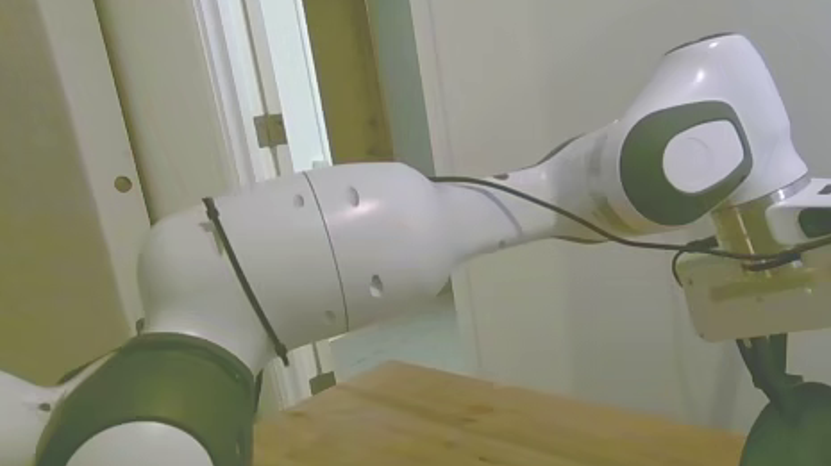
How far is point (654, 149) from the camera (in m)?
0.497
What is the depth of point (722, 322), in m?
0.641
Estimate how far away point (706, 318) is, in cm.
65.1
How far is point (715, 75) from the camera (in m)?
0.532
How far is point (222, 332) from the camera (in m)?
0.404
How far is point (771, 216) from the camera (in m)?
0.546
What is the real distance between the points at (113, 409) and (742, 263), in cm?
48.6
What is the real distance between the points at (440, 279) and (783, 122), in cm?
29.9
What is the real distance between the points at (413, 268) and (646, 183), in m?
0.181
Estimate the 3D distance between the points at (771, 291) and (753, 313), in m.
0.029
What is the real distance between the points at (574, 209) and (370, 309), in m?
0.220
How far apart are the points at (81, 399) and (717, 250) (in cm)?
50.2
